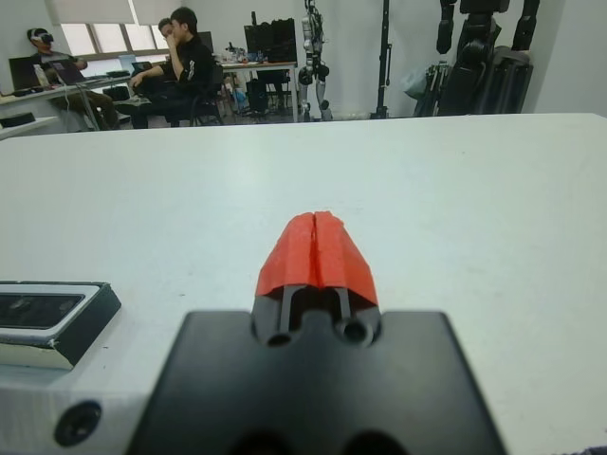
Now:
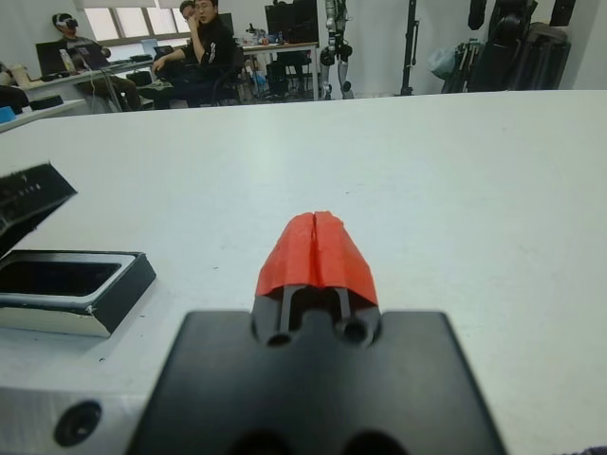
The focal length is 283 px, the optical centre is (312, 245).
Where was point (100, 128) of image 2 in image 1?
[71, 147]
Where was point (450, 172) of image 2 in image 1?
[413, 195]
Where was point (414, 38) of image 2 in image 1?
[388, 60]
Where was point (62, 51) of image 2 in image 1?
[36, 66]
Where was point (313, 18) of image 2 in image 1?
[291, 39]
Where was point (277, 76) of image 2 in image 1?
[257, 93]
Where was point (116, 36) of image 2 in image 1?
[93, 51]
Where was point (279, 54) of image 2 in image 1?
[258, 72]
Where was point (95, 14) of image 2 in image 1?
[71, 30]
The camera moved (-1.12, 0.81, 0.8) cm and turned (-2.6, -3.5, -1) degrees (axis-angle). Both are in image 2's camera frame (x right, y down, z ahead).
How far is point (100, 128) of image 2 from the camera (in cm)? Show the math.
Match in image 1: (71, 147)
Lens distortion: small
Corrected for the turn = (71, 147) rotated by (2.6, 3.5, 1) degrees = (97, 134)
Disparity in y = 134 - 128 = 6 px, too small to triangulate
Depth by eye ≈ 57.0 cm
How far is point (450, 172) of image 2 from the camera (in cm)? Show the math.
Match in image 1: (413, 195)
Lens distortion: small
Corrected for the turn = (413, 195) rotated by (2.6, 3.5, 1) degrees = (435, 182)
Disparity in x = 435 - 450 = -15 px
Pixels from centre = 435 - 312 = 123 px
Depth = (focal length × move right - pixels from centre × move ahead) / disparity = (283 × (-1.12) - 123 × 0.8) / (-15) = (-316.96 - 98.4) / (-15) = -415.36 / (-15) = 27.7 cm
